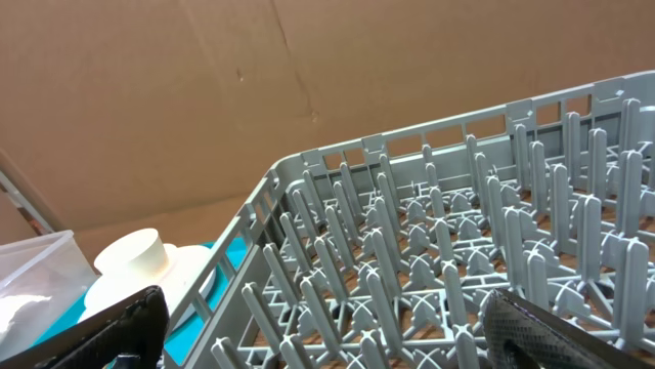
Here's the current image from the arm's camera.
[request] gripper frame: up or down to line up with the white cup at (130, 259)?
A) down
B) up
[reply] A
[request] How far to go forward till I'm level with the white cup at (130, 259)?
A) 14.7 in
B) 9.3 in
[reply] B
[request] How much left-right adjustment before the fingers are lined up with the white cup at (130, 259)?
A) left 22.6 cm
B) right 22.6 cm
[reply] A
